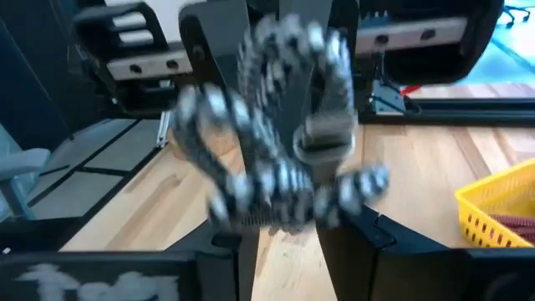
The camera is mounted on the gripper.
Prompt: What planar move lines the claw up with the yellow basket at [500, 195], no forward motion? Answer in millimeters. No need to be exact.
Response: 239 right, 91 down

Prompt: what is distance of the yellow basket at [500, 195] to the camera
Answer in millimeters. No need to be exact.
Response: 286

